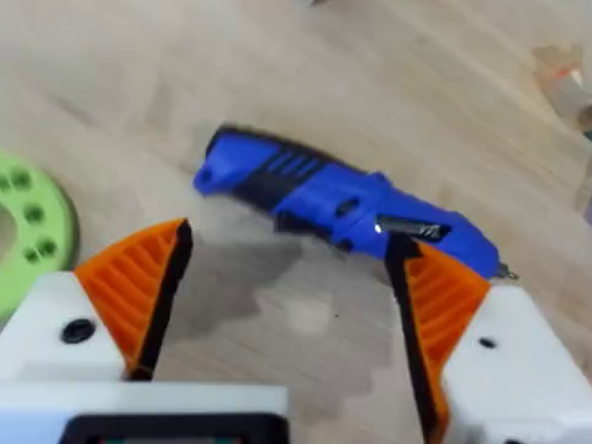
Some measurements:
depth check: the blue screwdriver seen at [343, 202] vs point [480, 222], which is farther

Farther: point [480, 222]

What's the camera's distance to point [135, 126]? Roughly is fine.

Looks like 11 inches.

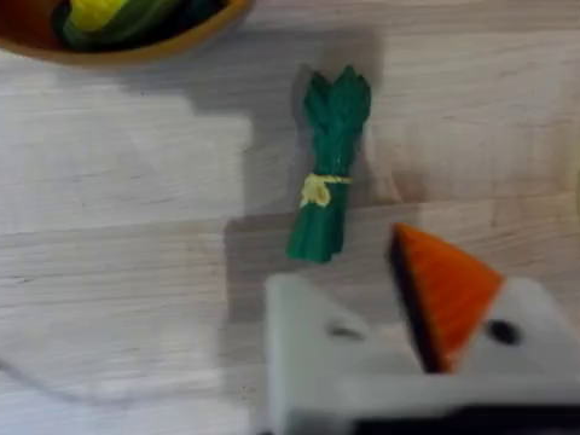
What's the camera's distance to the dark green vegetable seen at [326, 169]? Roughly is fine.

Looks like 9 inches.

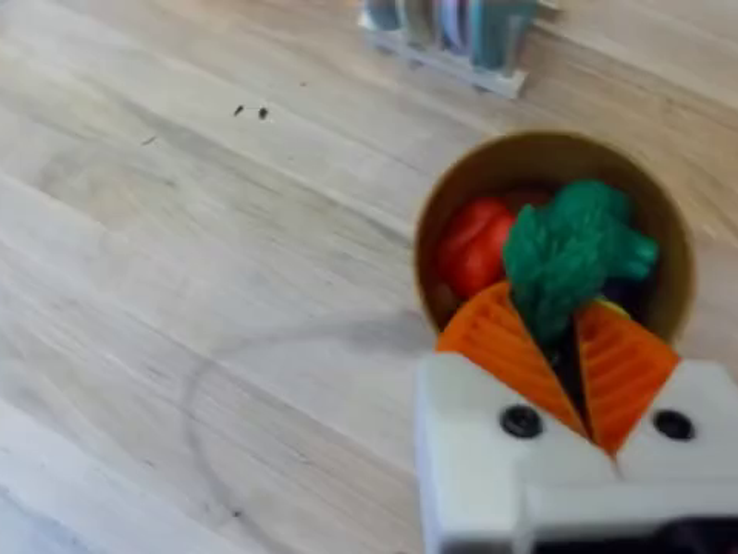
What's the camera's distance to the bucket seen at [445, 194]? Roughly is fine.

Looks like 12 inches.

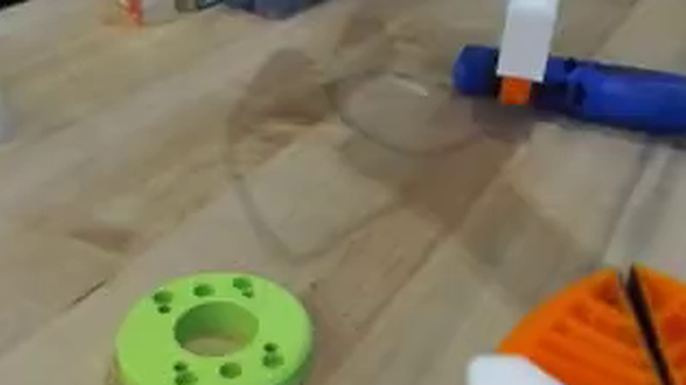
What's the camera's distance to point [190, 116]? Roughly is fine.

Looks like 23 inches.

